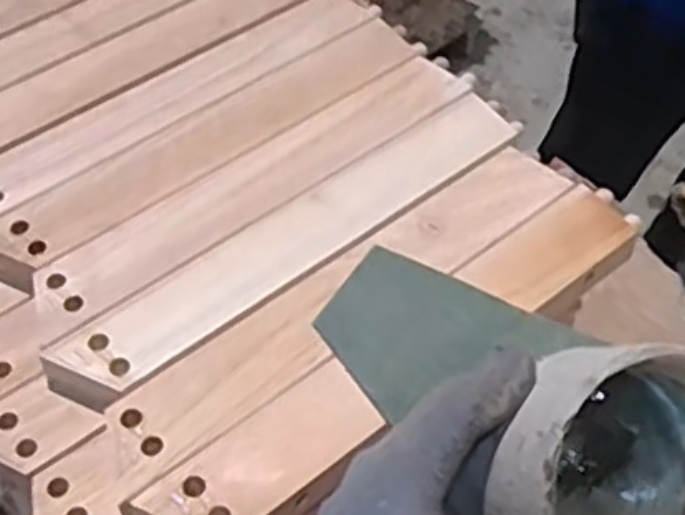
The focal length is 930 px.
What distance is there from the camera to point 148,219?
48.7 centimetres

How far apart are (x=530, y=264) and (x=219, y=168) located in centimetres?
17.5

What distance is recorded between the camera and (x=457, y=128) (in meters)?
0.538

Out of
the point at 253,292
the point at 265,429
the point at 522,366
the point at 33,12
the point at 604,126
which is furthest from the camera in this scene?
the point at 604,126

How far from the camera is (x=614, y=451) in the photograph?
0.315 m

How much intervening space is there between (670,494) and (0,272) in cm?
34.0

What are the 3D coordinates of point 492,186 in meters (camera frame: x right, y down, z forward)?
(0.081, -0.039, 0.513)

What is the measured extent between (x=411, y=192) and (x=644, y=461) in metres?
0.227

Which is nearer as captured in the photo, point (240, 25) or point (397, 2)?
point (240, 25)

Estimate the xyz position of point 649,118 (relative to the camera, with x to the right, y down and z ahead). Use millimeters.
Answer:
(372, -169, 1154)

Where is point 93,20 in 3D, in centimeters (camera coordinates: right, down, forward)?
(-16.1, -15.3, 59.4)

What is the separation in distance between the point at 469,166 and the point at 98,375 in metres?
0.231

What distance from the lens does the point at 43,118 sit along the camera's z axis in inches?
21.05

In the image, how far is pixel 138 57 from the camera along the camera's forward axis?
0.572 meters

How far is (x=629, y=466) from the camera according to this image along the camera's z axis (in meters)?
0.317

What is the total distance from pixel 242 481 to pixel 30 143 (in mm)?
242

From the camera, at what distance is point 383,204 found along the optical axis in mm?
503

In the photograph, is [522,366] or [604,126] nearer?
[522,366]

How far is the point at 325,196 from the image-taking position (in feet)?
1.657

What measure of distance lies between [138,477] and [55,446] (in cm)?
5.5

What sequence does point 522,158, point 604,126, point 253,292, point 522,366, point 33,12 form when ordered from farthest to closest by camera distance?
point 604,126
point 33,12
point 522,158
point 253,292
point 522,366

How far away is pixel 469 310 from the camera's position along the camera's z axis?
0.307 m

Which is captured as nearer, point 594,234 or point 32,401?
point 32,401
